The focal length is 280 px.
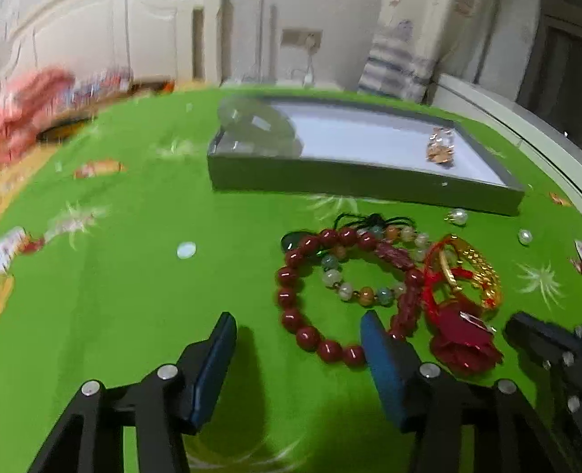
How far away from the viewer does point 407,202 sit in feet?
0.696

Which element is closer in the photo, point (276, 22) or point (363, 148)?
point (363, 148)

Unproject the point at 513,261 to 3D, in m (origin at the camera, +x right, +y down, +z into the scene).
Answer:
(0.182, 0.018, 0.172)

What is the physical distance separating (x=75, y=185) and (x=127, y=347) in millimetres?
196

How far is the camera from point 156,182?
0.214m

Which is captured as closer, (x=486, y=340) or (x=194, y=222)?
(x=486, y=340)

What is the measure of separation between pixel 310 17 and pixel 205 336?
51.26 inches

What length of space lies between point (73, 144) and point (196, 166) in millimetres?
236

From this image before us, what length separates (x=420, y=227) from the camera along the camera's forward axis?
0.191 meters

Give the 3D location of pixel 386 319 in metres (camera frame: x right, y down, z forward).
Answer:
(0.051, 0.044, 0.135)

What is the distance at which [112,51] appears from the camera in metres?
0.876

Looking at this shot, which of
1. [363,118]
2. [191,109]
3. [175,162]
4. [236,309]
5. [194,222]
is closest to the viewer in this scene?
[236,309]

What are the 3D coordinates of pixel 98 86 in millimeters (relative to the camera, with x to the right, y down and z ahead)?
(-667, -526, 682)

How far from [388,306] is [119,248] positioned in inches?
6.76

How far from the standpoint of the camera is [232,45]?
1000 millimetres

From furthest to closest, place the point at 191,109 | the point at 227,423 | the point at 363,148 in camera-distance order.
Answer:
the point at 191,109 → the point at 363,148 → the point at 227,423

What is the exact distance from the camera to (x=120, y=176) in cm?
21.9

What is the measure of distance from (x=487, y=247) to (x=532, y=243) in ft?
0.245

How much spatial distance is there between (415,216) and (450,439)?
178 millimetres

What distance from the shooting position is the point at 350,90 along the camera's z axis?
1185 millimetres

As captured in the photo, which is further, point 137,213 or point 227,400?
point 137,213

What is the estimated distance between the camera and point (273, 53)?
1.047 metres

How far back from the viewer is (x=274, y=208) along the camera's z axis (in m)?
0.195
